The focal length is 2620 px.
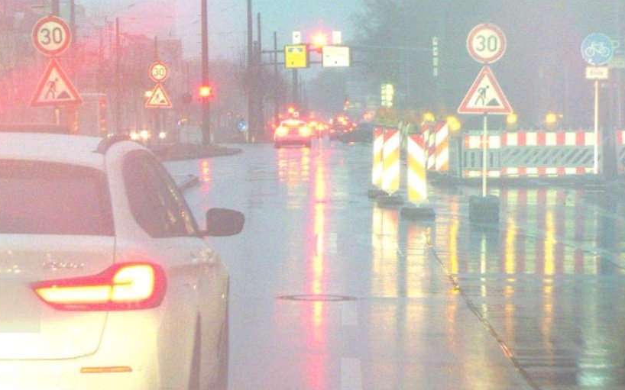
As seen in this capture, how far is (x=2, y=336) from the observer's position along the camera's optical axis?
9671 millimetres

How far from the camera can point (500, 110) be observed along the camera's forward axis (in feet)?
161

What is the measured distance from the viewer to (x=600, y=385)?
48984mm

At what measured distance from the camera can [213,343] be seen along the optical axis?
35.3 feet

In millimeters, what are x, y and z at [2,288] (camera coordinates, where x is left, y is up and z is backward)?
(1143, -342, -9671)

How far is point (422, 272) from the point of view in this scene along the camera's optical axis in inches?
1762

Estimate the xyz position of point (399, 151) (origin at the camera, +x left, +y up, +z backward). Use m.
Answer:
(-1.59, 0.78, -47.41)

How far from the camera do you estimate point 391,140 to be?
1864 inches

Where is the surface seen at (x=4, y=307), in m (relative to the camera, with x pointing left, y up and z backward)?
(1.13, -0.41, -9.65)

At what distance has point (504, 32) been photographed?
1559 inches

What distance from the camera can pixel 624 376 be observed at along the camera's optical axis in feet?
161

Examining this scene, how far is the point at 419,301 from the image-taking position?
147 feet
